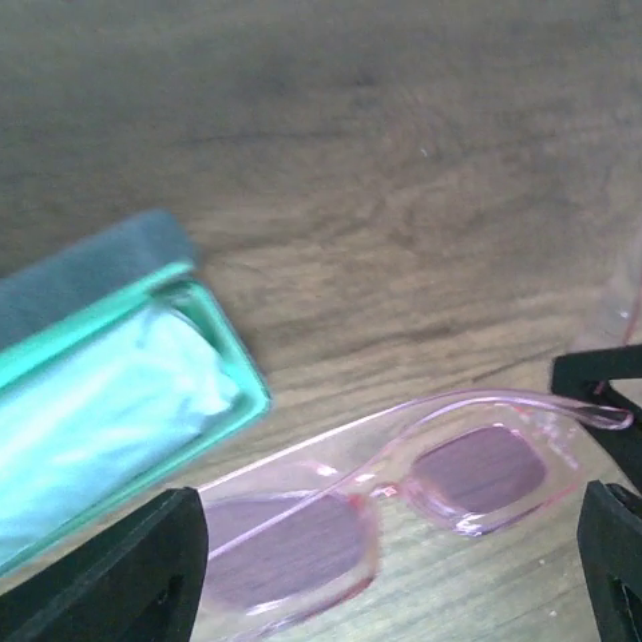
The teal case seen at x=27, y=320 — how much sideways and how much up or down to line up? A rough figure will do. Write numbers in words. left by ninety-eight millimetres, up by fourteen millimetres
In the direction the gripper is pointing, how far off is the soft light-blue cloth seen at x=44, y=448? A rough figure will do. Write numbers in words. ninety-six millimetres
Which direction and how far sideways to align the fingertips with the soft light-blue cloth seen at x=44, y=448? A rough figure will do. Write numbers in words. left by one hundred thirty-nine millimetres
Along the approach vector, what's the offset from the TCP to the teal case seen at x=27, y=320? A rough figure will do. Write numbers in words. fifty-five millimetres
